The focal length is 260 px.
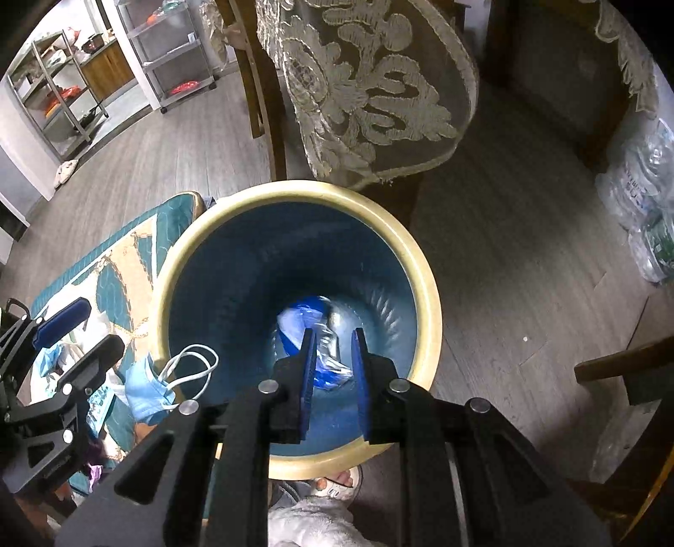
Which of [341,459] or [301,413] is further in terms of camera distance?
[341,459]

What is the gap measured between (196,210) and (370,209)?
27.5 cm

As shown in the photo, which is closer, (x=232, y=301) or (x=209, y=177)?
(x=232, y=301)

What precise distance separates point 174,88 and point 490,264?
1656 millimetres

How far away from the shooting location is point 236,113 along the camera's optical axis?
82.0 cm

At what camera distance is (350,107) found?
138 millimetres

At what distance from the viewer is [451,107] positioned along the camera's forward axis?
115mm

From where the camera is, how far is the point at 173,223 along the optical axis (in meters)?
0.300

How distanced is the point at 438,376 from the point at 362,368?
0.395 m

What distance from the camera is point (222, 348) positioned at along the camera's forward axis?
0.928 ft

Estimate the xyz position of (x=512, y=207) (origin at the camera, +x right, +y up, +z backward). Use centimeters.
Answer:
(46.1, 17.7, -53.5)

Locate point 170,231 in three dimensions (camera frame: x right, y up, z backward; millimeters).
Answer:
(-216, 59, -291)

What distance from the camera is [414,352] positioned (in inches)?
7.30

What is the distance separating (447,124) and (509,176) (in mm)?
654

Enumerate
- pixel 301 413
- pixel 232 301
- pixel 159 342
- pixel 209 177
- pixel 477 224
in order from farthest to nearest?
1. pixel 209 177
2. pixel 477 224
3. pixel 232 301
4. pixel 159 342
5. pixel 301 413

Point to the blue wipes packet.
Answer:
(303, 324)

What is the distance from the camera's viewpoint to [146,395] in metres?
0.163

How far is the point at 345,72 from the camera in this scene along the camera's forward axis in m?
0.113
